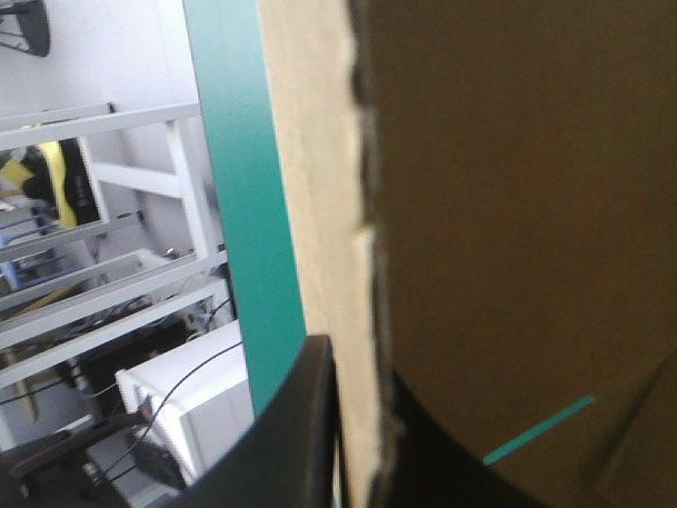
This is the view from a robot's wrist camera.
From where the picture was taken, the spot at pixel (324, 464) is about eight centimetres away.
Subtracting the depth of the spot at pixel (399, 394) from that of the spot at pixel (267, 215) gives thirty-five centimetres.
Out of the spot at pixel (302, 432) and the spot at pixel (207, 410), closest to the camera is the spot at pixel (302, 432).
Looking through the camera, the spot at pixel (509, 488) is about seven centimetres away.
